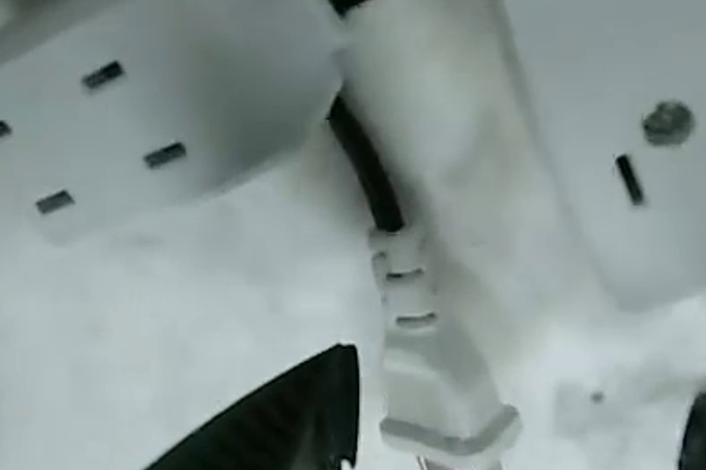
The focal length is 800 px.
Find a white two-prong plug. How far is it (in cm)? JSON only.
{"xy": [447, 415], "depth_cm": 13.4}
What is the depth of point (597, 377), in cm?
13.9
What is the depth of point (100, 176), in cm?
10.8
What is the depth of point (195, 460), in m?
0.105
